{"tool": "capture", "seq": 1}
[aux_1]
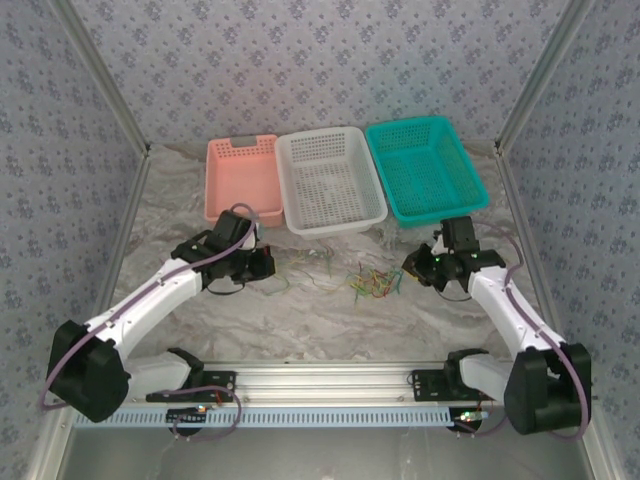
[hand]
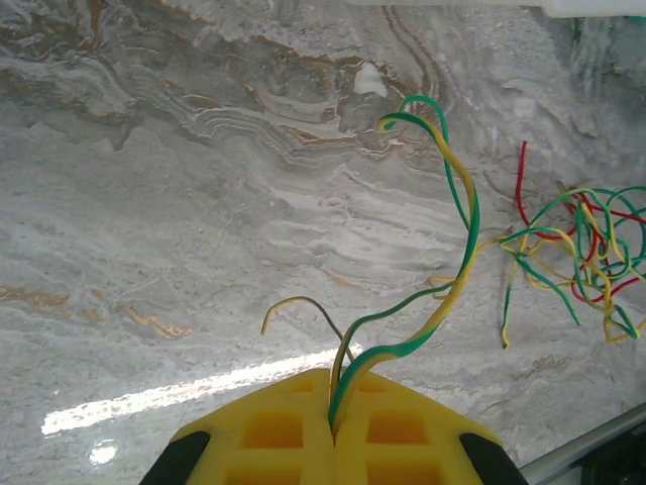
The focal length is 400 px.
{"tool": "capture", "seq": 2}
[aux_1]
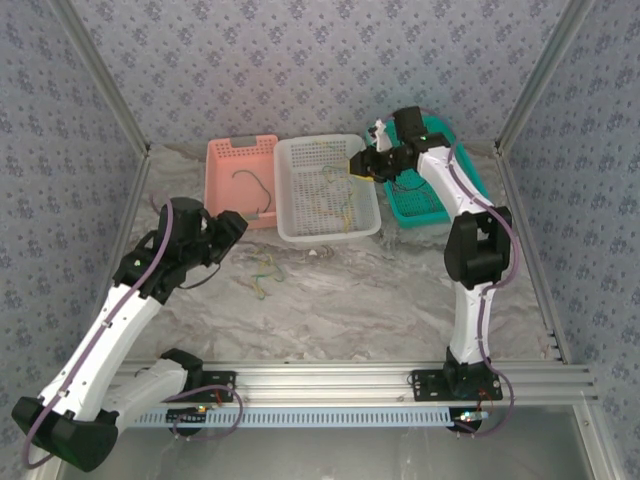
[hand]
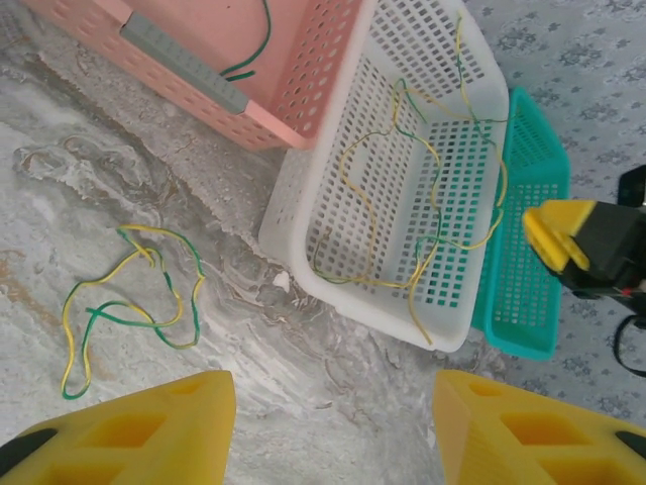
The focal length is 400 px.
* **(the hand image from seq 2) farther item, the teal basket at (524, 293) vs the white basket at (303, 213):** the teal basket
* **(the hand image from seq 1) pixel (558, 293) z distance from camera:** 323 mm
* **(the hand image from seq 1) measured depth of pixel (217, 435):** 63 mm
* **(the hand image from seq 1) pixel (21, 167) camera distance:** 153 mm
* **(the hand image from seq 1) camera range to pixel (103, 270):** 170 mm
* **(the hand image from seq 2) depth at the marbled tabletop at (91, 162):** 271 mm
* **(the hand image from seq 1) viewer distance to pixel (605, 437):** 382 mm
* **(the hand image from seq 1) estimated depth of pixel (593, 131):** 324 mm
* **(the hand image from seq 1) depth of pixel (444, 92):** 247 mm
